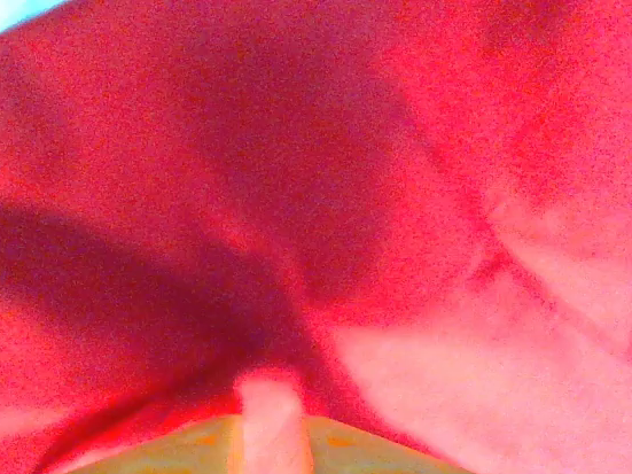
### From the hand camera, give the red cloth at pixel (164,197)'s vertical offset from the gripper centerline. (in inches) Roughly is fine. Spell it out.
up two inches

### Is the red cloth leftwards compared to the claw? Yes or no?
yes

